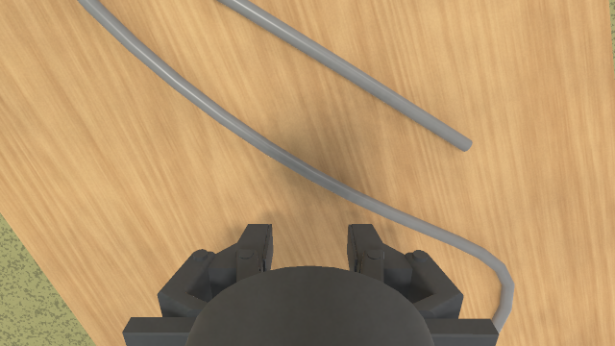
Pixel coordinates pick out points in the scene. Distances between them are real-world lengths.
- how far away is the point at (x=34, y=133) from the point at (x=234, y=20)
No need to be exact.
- 105 mm.
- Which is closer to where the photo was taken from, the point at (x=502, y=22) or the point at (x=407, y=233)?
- The point at (x=502, y=22).
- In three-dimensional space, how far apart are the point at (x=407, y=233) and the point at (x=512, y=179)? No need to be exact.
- 59 mm.
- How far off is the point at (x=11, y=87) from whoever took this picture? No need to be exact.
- 152 mm.
